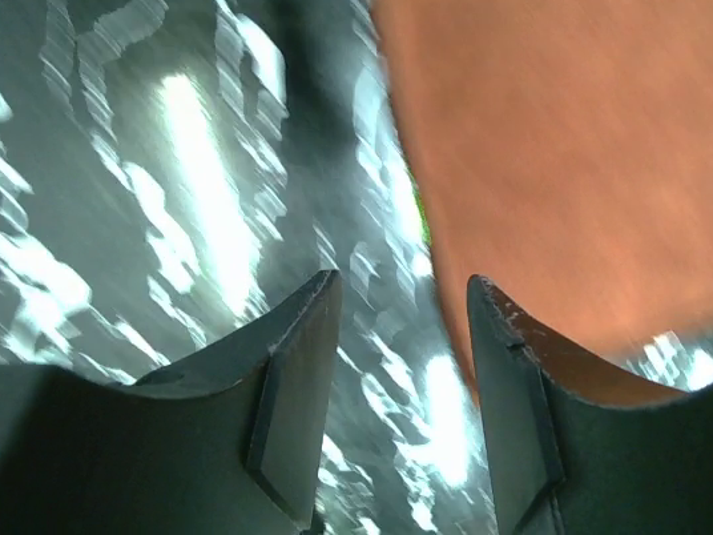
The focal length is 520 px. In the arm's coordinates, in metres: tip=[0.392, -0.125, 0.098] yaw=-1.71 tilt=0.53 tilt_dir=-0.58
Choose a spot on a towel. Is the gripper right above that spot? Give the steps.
Towel: pixel (608, 109)
Going straight down, the gripper lands at: (357, 190)
Error right in the picture ≈ 0.117 m
Error up in the picture ≈ 0.032 m
Picture right, in the arm's axes = (cos(yaw), sin(yaw)) = (cos(-1.71), sin(-1.71)) = (-0.139, -0.990)
Picture up, in the arm's axes = (-sin(yaw), cos(yaw)) = (0.990, -0.139)
Move = error right × picture right + error up × picture up = 0.117 × (-0.139, -0.990) + 0.032 × (0.990, -0.139) = (0.015, -0.120) m
Target = tip + move = (0.392, -0.125) + (0.015, -0.120) = (0.407, -0.245) m
Distance to move = √(0.015² + (-0.120)²) = 0.121 m
Lined up (within 0.02 m)? 0.121 ≥ 0.02, so no
